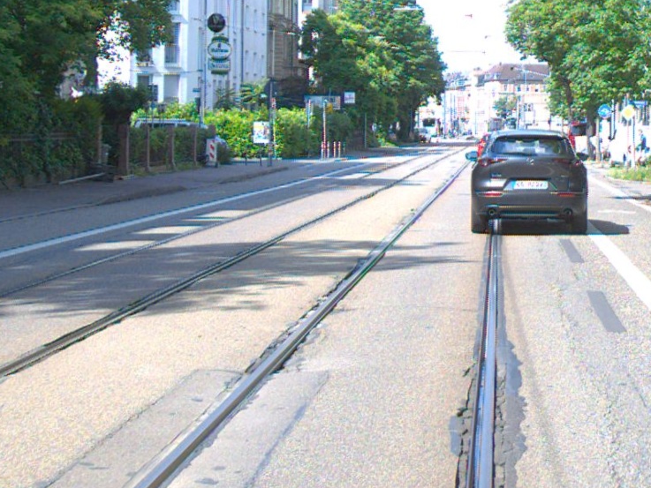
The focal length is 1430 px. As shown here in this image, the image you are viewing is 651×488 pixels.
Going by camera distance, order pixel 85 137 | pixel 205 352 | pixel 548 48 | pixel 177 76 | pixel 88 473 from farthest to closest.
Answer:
pixel 177 76
pixel 548 48
pixel 85 137
pixel 205 352
pixel 88 473

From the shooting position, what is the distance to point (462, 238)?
21047 millimetres

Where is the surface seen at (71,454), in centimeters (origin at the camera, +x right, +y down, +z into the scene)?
(-119, 95, 716)

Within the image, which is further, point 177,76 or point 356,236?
point 177,76

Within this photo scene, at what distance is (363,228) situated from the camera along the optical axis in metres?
23.0

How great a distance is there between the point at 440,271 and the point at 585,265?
188 centimetres

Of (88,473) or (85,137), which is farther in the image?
(85,137)

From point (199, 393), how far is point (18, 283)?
22.2 feet

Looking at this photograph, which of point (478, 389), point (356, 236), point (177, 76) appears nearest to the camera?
point (478, 389)

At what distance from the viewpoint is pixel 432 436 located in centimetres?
736

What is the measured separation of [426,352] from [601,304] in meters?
3.23

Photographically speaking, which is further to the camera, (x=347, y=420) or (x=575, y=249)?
(x=575, y=249)

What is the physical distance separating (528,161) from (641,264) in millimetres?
3987

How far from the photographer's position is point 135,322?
1189cm

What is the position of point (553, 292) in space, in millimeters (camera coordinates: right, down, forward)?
(2238, 465, 13985)

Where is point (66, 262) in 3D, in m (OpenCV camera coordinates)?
(-3.00, 0.18, 17.49)

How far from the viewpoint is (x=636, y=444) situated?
715cm

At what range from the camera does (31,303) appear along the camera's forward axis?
13.3 m

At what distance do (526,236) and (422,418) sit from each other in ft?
45.0

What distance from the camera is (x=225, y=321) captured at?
1182cm

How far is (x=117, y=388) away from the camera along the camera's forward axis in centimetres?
882

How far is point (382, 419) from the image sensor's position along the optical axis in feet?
25.6

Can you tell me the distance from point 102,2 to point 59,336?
2576cm
